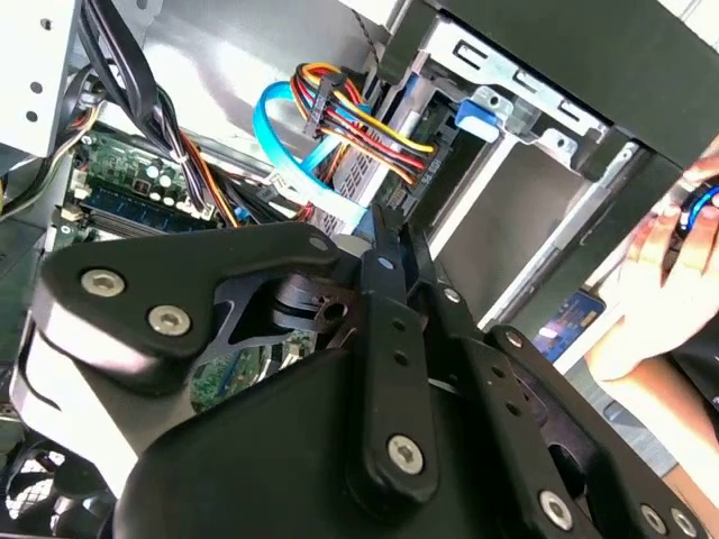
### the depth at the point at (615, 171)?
It's 17.9 cm away.

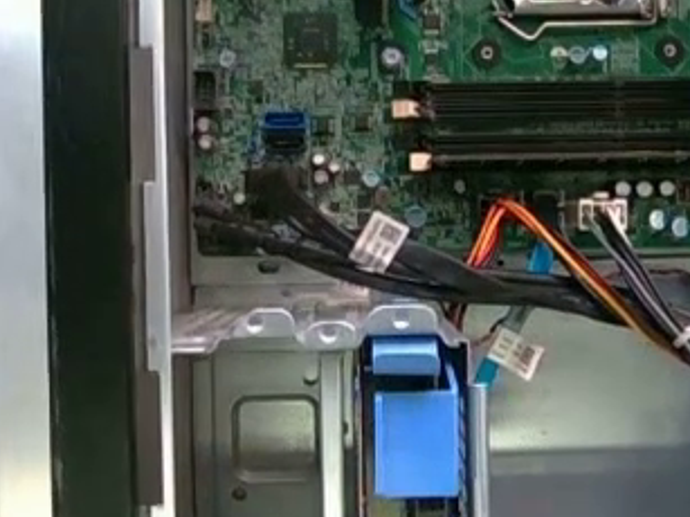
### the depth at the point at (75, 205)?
It's 20.3 cm away.

